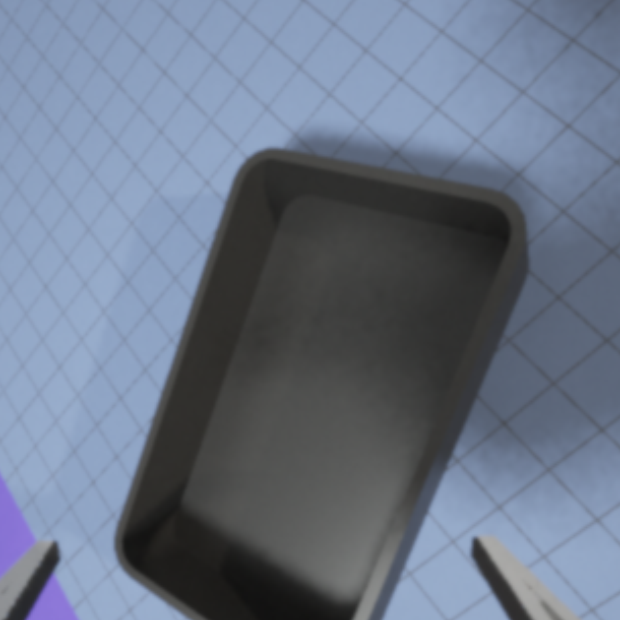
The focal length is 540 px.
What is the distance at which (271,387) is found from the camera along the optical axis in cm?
21.1

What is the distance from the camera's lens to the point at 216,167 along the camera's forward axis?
243 millimetres

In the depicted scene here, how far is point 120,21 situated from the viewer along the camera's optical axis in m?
0.281

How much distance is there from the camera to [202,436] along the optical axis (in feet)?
0.710

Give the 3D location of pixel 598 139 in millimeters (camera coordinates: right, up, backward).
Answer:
(88, 50, -188)

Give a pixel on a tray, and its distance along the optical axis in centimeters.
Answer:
(318, 403), 20.2 centimeters

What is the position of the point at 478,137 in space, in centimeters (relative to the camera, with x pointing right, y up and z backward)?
(5.6, 5.6, -20.2)

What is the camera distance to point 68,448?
0.249 metres

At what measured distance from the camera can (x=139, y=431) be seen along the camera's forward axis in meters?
0.235

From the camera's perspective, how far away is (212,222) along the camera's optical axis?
0.239 meters

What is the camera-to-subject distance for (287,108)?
0.770 ft
